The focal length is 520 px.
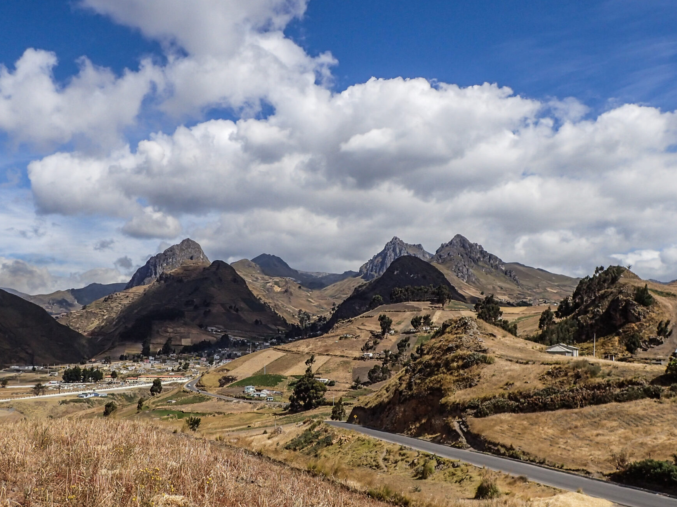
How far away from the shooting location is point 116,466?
11976 millimetres

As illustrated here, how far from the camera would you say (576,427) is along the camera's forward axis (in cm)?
3873

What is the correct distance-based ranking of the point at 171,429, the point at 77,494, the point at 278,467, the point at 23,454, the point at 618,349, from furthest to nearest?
the point at 618,349 > the point at 171,429 > the point at 278,467 > the point at 23,454 > the point at 77,494

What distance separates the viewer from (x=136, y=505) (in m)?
9.74

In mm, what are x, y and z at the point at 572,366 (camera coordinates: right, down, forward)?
(20221, 9863, 47120)

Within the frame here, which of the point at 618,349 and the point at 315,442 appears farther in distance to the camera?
the point at 618,349

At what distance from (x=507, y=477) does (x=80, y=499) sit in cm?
2529

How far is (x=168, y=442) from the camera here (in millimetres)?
16745

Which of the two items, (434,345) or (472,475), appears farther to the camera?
(434,345)

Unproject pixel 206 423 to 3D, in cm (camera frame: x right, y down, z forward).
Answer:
(-1907, 2448, 7423)

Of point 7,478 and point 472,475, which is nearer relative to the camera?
point 7,478

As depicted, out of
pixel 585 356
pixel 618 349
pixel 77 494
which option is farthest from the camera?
pixel 618 349

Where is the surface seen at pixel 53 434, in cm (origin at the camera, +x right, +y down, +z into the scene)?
(-802, 511, 1419)

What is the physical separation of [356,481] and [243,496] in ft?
25.6

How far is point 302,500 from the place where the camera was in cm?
1219

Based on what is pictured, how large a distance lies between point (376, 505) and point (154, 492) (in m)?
6.68

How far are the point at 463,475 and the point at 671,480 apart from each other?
10260mm

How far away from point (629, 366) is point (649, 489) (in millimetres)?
20037

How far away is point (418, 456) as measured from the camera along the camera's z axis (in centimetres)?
3620

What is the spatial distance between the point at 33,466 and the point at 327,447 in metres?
30.5

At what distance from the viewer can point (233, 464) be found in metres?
15.9

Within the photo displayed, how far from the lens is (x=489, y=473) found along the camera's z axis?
94.5 feet

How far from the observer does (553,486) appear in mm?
27968
